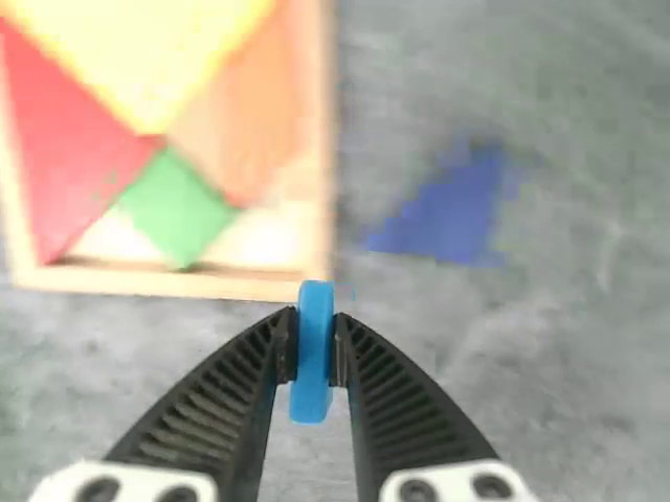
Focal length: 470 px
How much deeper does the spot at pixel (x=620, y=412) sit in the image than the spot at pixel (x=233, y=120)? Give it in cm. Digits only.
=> 4.6
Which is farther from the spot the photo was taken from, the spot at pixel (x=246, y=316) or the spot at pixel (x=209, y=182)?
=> spot at pixel (x=246, y=316)
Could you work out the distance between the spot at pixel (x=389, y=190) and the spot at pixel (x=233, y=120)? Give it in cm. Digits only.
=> 6.4
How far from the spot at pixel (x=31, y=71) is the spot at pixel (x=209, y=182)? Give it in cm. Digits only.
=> 7.0
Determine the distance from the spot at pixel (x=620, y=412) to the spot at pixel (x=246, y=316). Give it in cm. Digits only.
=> 17.2
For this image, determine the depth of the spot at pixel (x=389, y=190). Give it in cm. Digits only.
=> 18.6
